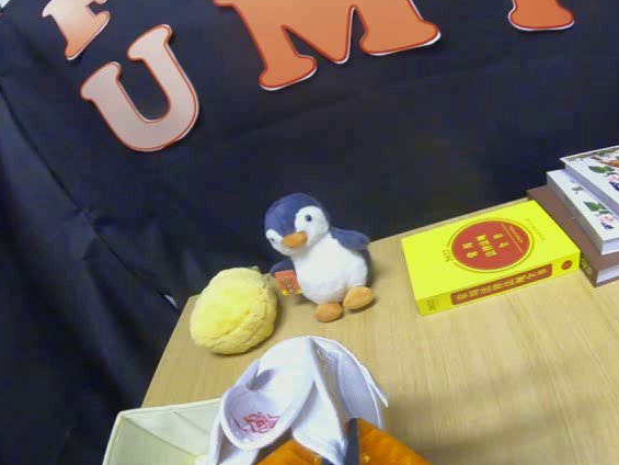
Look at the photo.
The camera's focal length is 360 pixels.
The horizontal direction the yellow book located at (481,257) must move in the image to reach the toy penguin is left.
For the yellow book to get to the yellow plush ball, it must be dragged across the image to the left.
